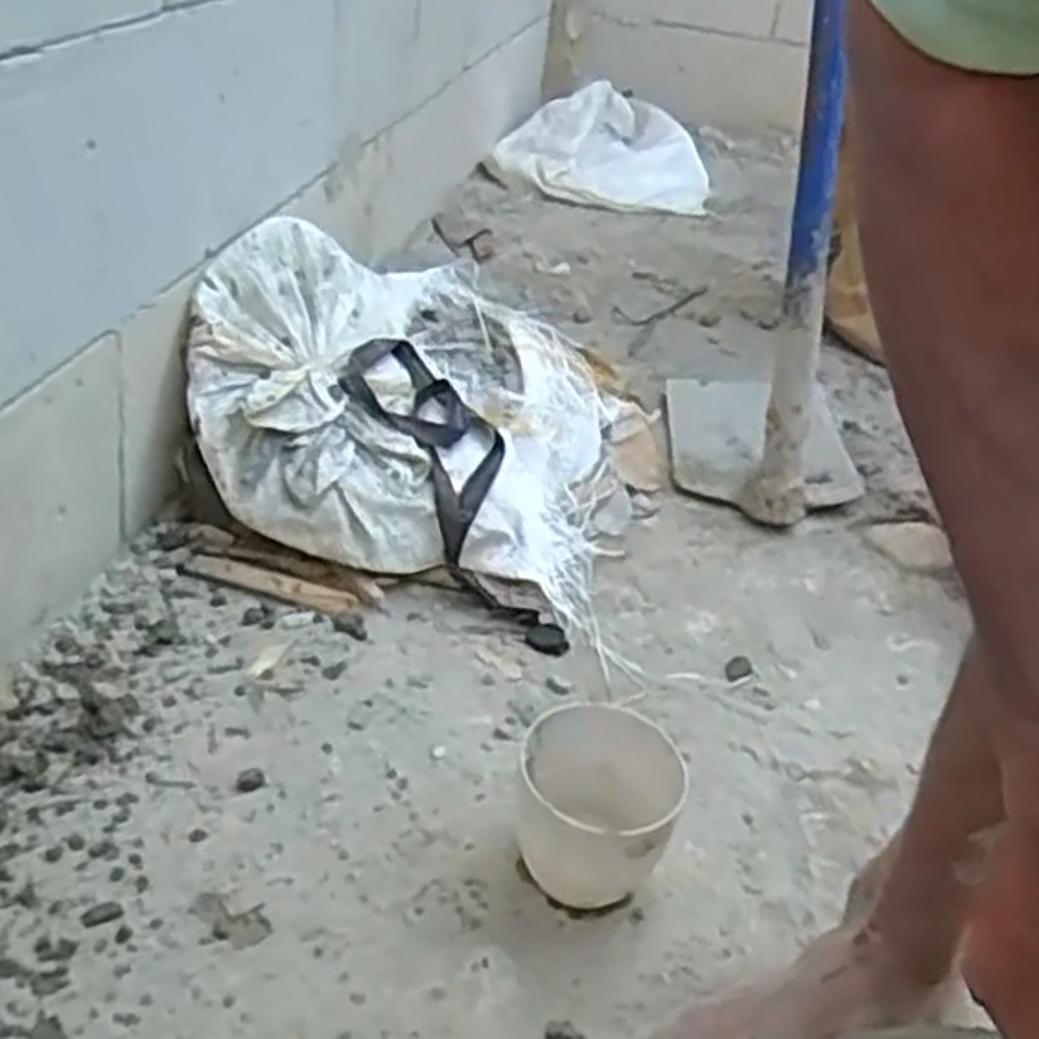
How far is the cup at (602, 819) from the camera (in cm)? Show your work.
Edge pixels: (602, 702), (602, 910)
Physical size ~ 12.1 cm
Size in the image = 910 - 702 = 208 px
Focal length ~ 1110 px
Depth = focal length * physical size / size in the image = 1110 * 12.1 / 208 = 64.6 cm
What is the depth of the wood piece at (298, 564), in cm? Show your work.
Edge pixels: (187, 546), (383, 601)
Physical size ~ 16.2 cm
Size in the image = sqrt((383 - 187)**2 + (601 - 546)**2) = 204 px
Depth = focal length * physical size / size in the image = 1110 * 16.2 / 204 = 88.1 cm
